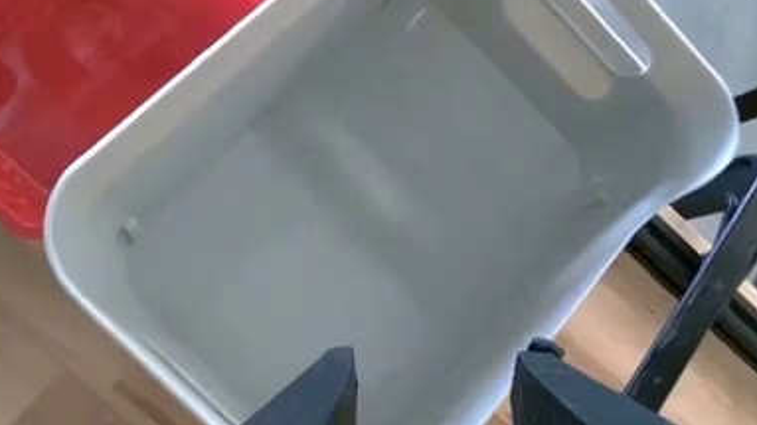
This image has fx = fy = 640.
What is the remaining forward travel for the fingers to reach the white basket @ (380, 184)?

0.197 m

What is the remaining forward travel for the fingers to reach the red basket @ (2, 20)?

0.217 m

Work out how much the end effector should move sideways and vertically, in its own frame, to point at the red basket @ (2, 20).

left by 0.183 m, up by 0.057 m

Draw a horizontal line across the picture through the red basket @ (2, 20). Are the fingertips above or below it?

below

